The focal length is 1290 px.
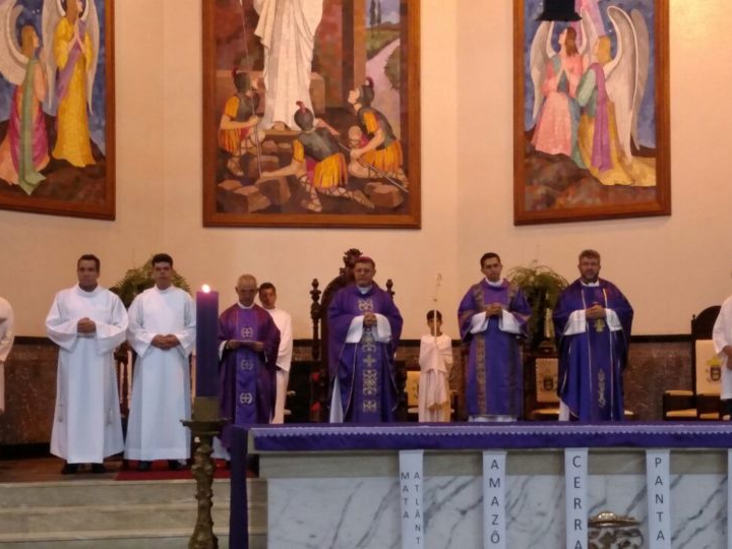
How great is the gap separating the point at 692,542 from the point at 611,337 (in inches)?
182

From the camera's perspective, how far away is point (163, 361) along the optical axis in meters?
10.3

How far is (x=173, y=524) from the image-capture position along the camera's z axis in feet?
27.9

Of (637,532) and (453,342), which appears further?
(453,342)

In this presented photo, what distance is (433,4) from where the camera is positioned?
15.7m

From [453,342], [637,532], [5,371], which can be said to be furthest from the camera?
[453,342]

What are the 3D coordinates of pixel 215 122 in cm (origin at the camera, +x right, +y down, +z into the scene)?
(-177, -178, 1516)

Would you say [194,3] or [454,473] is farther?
[194,3]

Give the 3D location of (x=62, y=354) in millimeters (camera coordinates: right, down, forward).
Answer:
(-2396, 630, 10252)

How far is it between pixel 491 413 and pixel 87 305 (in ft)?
11.5

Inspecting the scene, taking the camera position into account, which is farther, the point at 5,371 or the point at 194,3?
the point at 194,3

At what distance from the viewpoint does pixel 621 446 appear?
6.08 meters

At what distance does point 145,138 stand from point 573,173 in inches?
193

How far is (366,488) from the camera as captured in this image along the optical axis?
6059mm

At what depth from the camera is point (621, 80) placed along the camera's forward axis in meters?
14.4

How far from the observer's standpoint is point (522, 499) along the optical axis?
6121 mm

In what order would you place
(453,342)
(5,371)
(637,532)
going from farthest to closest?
1. (453,342)
2. (5,371)
3. (637,532)

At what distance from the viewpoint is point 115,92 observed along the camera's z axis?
14.4 metres

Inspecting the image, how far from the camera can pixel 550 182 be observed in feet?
48.6

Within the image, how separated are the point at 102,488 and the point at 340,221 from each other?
22.7ft

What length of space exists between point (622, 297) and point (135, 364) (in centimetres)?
409

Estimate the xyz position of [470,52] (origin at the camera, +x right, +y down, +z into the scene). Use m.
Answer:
(1.26, -2.68, 15.58)

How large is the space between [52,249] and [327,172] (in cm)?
347
